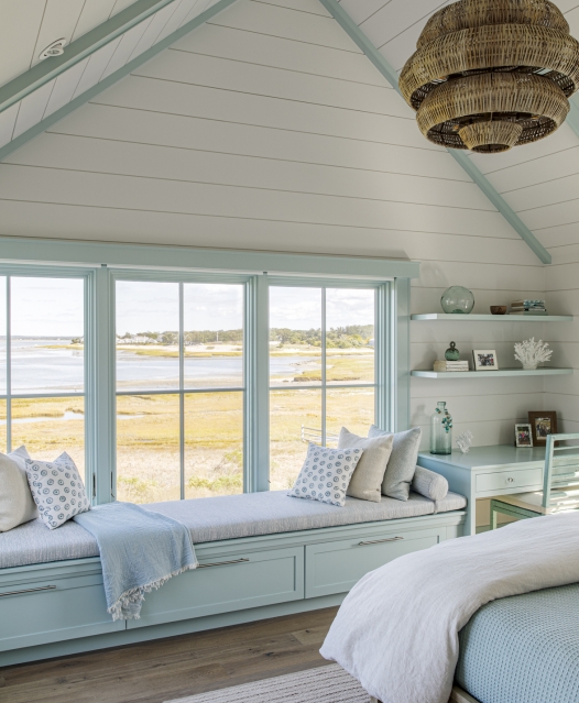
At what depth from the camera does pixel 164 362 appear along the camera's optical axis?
3.78 metres

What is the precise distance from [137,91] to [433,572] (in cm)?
273

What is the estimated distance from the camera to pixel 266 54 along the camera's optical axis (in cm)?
378

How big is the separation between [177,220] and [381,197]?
4.23 ft

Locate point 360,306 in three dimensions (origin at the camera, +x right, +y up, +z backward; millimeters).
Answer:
(448, 284, -4300)

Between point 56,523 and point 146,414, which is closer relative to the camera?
point 56,523

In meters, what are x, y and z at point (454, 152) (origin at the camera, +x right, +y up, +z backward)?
(1.05, 1.27, -4.34)

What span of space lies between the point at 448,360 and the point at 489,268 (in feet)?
2.40

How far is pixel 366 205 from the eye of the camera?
4.11 m

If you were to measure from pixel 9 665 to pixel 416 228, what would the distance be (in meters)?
3.21

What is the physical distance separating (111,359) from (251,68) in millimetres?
1764

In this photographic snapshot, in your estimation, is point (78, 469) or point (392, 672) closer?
point (392, 672)

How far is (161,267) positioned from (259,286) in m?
0.60

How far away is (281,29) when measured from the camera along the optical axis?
3793 mm

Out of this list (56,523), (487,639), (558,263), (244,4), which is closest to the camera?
(487,639)

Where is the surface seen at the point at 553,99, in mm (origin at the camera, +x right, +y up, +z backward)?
(717, 686, -1849)

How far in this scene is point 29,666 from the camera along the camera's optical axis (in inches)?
116

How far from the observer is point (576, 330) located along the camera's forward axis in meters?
4.52

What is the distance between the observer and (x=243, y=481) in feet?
13.1

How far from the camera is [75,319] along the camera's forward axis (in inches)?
141

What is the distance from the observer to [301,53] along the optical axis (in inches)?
152

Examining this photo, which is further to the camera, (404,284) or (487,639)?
(404,284)

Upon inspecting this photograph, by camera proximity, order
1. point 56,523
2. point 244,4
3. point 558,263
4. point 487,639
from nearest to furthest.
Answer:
point 487,639
point 56,523
point 244,4
point 558,263
